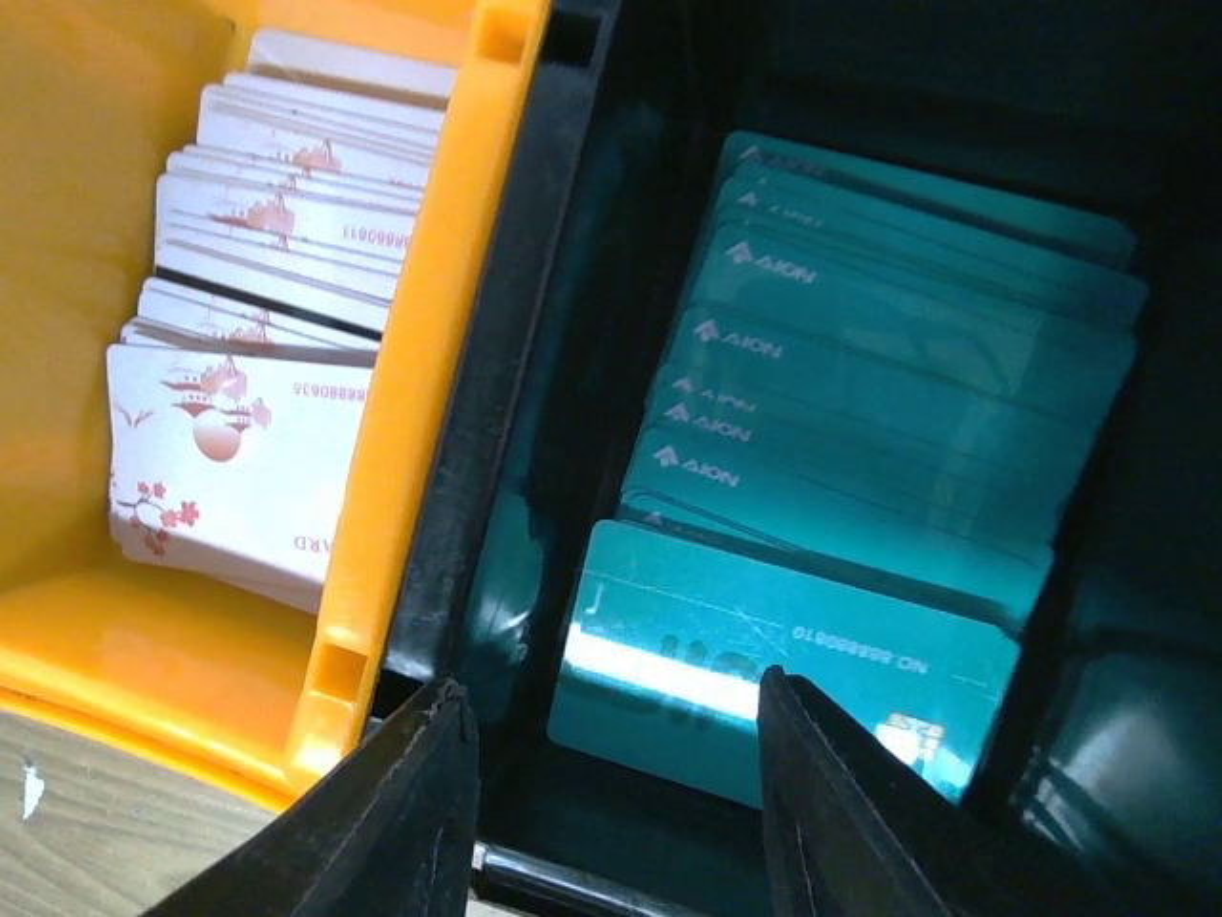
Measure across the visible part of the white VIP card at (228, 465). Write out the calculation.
Physical size ≈ 5.4 cm
Edge pixels: (218, 576), (239, 355)
Size in the image = √((239 - 218)² + (576 - 355)²) = 222 px
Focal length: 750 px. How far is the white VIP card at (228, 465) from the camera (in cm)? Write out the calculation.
Depth = focal length × physical size / size in the image = 750 × 5.4 / 222 = 18.2 cm
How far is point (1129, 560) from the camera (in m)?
0.137
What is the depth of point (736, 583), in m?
0.155
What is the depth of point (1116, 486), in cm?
14.5
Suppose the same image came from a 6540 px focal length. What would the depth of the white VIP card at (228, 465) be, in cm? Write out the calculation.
Depth = focal length × physical size / size in the image = 6540 × 5.4 / 222 = 159.1 cm
